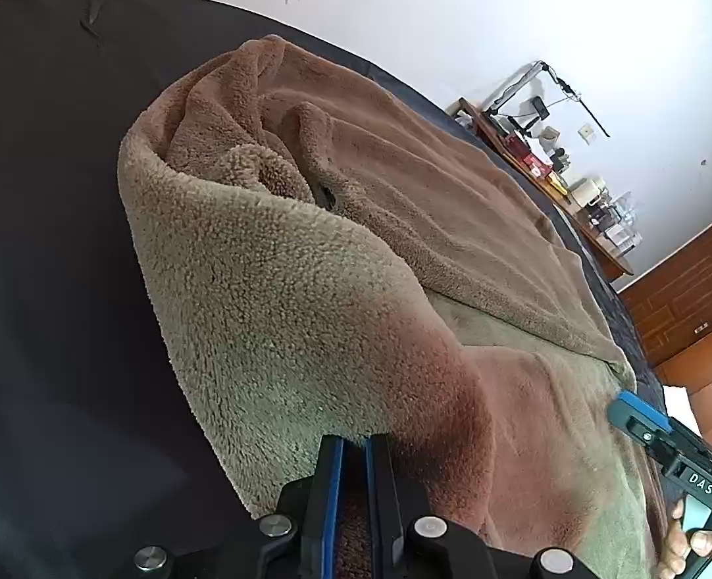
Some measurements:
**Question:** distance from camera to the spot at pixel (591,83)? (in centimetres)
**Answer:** roughly 172.0 centimetres

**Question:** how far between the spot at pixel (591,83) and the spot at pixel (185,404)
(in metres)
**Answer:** roughly 2.375 metres

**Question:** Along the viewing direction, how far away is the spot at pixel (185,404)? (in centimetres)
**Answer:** roughly 13.7 centimetres

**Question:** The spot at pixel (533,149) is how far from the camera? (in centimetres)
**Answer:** roughly 175.9 centimetres

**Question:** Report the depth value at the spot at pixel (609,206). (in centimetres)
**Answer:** roughly 243.8 centimetres

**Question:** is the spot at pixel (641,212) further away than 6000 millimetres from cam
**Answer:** no

